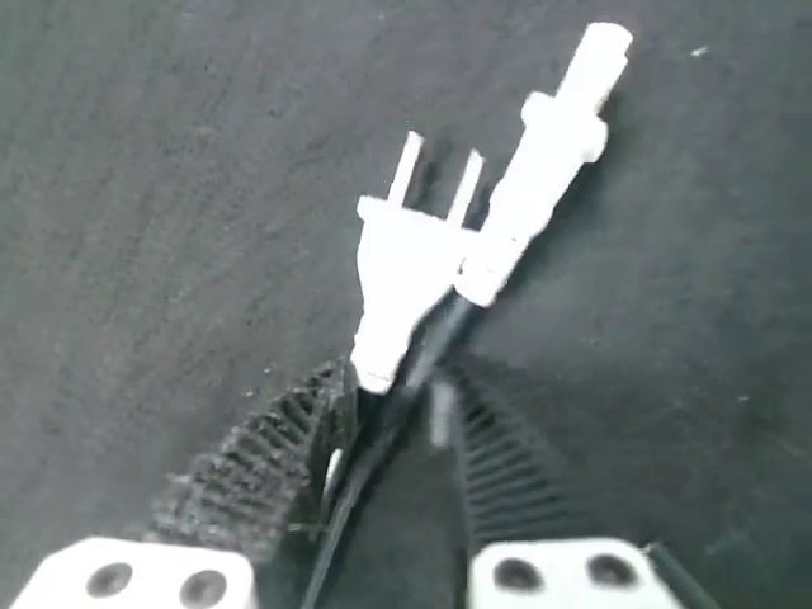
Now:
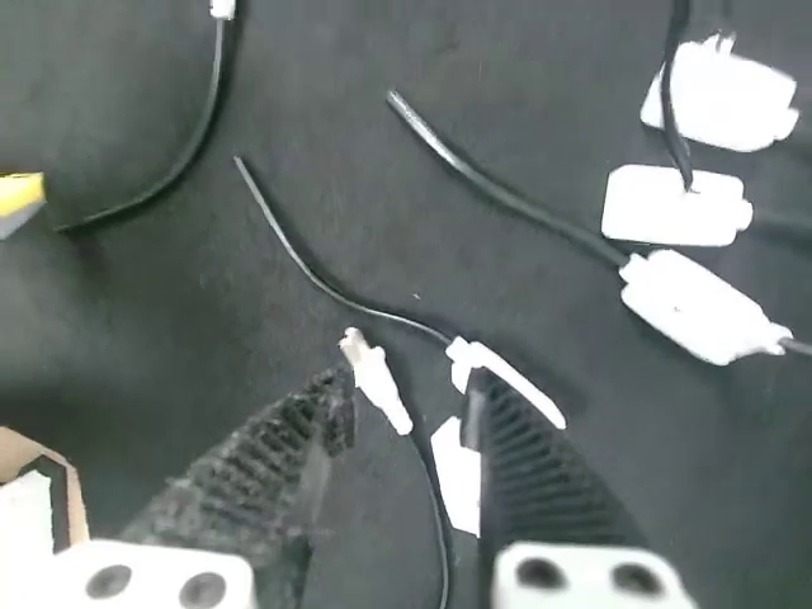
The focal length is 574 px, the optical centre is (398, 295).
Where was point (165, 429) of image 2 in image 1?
out of view
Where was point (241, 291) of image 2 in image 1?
out of view
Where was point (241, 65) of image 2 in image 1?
[376, 544]
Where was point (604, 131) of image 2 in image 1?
out of view
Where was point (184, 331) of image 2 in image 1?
out of view
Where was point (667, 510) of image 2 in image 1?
out of view
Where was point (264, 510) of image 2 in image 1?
on the gripper
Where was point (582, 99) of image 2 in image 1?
out of view
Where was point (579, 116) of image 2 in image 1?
out of view
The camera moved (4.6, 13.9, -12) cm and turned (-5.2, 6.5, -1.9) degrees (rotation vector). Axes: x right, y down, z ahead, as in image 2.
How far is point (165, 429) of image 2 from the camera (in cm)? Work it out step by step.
Same point in image 1: out of view, so can't triangulate
Estimated depth ≈ 27.3 cm
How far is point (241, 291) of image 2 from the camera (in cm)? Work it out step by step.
Same point in image 1: out of view, so can't triangulate
Estimated depth ≈ 26.1 cm
